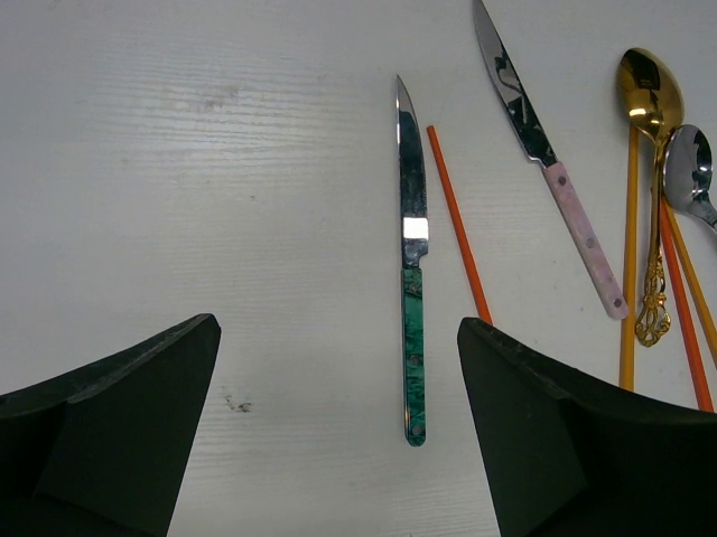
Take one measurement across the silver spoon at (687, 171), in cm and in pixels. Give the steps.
Physical size ≈ 6.2 cm
Edges: (683, 125), (691, 216)
Apparent size = √((691 − 683)² + (216 − 125)²) = 91 px
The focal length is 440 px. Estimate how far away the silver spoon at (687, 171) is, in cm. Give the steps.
Distance = focal length × physical size / apparent size = 440 × 6.2 / 91 = 30.0 cm
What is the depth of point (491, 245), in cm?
28.6
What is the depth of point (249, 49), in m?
0.260
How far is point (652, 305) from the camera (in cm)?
29.8
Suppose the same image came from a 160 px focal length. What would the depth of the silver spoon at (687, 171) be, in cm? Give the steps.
Distance = focal length × physical size / apparent size = 160 × 6.2 / 91 = 10.9 cm
